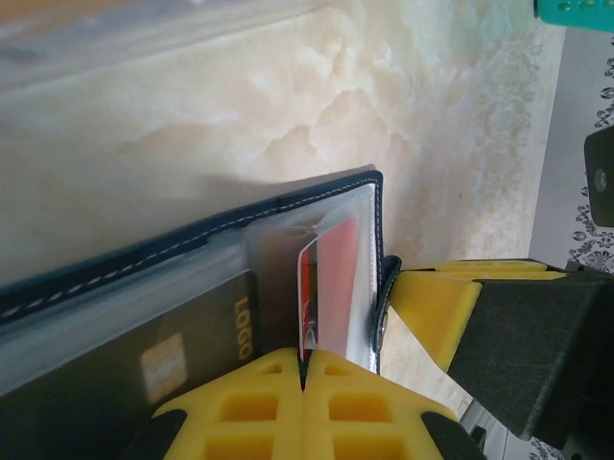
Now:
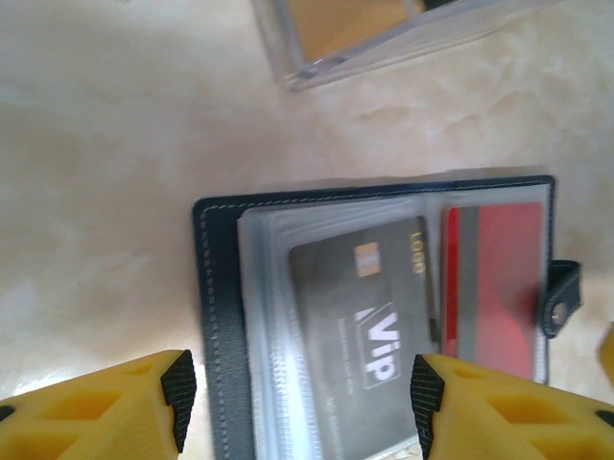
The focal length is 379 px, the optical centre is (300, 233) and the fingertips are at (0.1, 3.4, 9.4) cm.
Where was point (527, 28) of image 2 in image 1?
[357, 4]
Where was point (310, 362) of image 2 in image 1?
out of view
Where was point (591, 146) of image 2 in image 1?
[414, 151]
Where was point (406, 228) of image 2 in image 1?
[230, 297]
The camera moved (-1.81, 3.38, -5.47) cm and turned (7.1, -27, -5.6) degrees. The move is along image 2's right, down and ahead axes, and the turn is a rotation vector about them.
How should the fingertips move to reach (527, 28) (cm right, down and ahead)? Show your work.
Match in image 1: (357, 4)
Lens distortion: small
Without the rotation = (357, 4) rotated by (-7.1, 27, 5.6) degrees = (584, 40)
Parallax in x = 584 - 527 = 57 px
Pixels from centre = 584 - 300 = 284 px
Depth = (focal length × move right - pixels from centre × move ahead) / parallax = (379 × (-1.81) - 284 × (-5.47)) / 57 = (-685.99 - (-1553.48)) / 57 = 867.49 / 57 = 15.2 cm
Right of the camera ≈ 9.2 cm
Down from the camera ≈ -8.4 cm
Offset = (right, down, depth) - fingertips = (9.2, -8.4, 15.2) - (0.1, 3.4, 9.4) = (9.1, -11.8, 5.8) cm
Between the fingers? no
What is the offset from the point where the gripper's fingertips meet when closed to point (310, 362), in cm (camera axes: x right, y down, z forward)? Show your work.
Match in image 1: out of view, so can't triangulate
Estimated depth ≈ 12.7 cm
Right of the camera = (x - centre x) × depth / focal length = (310 - 300) × 12.7 / 379 = 0.3 cm
Down from the camera = (y - centre y) × depth / focal length = (362 - 233) × 12.7 / 379 = 4.3 cm
Offset = (right, down, depth) - fingertips = (0.3, 4.3, 12.7) - (0.1, 3.4, 9.4) = (0.2, 0.9, 3.3) cm
Between the fingers? no
